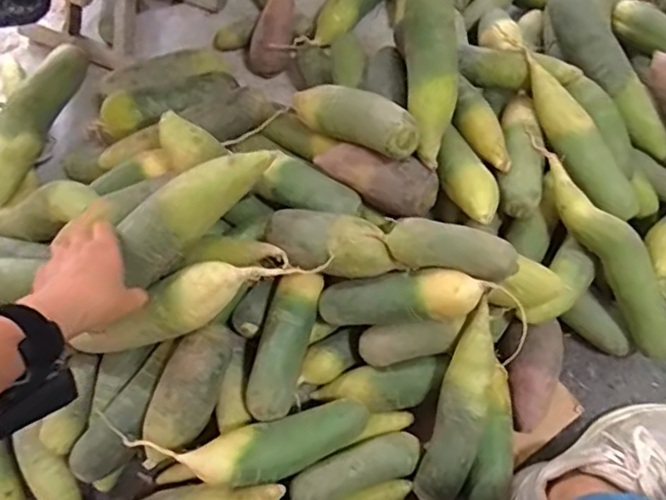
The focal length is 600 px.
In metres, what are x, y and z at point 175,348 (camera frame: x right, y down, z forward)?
(-0.169, 0.107, 0.667)

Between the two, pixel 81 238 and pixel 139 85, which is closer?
pixel 81 238

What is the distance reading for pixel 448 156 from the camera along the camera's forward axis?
2.165 ft

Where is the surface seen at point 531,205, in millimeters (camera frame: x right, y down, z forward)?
(216, -49, 640)

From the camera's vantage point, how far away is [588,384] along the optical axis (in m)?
0.68

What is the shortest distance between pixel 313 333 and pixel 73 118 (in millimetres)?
527

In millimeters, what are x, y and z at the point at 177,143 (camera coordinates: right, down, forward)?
(-170, -116, 690)

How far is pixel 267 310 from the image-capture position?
2.216 feet

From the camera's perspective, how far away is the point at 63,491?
700mm

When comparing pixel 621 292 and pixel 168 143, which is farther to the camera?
pixel 168 143

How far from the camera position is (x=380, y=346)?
0.65 meters

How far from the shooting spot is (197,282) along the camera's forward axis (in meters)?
0.61

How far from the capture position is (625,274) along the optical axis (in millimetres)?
621

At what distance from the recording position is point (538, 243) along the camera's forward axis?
2.221 feet

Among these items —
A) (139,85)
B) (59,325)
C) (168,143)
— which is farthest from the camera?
(139,85)

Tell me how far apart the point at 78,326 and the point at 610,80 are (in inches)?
26.25

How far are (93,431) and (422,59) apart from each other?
1.747 feet

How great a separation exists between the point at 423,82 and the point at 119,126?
410mm

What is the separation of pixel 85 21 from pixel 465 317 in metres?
0.79

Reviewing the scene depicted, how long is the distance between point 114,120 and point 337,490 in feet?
1.80

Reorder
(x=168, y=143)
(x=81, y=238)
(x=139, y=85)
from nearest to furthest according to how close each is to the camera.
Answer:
(x=81, y=238)
(x=168, y=143)
(x=139, y=85)

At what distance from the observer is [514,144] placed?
0.68 meters

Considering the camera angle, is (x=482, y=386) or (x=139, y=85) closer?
(x=482, y=386)
